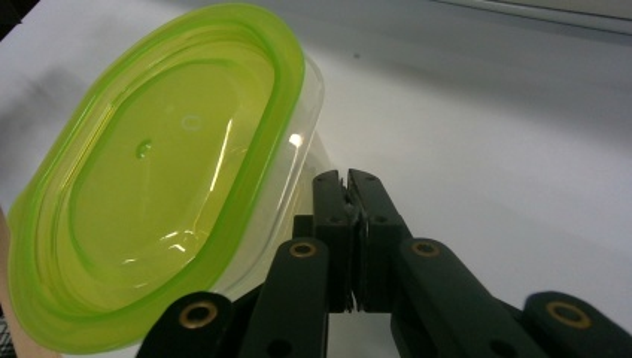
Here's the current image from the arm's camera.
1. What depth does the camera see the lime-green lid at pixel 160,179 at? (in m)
Depth: 0.176 metres.
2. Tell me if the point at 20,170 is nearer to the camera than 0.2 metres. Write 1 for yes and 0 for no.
0
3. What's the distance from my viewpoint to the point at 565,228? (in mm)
The depth is 102 millimetres.
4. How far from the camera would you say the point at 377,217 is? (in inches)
About 3.1 inches.
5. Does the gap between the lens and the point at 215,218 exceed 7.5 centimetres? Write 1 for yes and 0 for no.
1
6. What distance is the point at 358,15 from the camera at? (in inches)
6.8 inches or so.
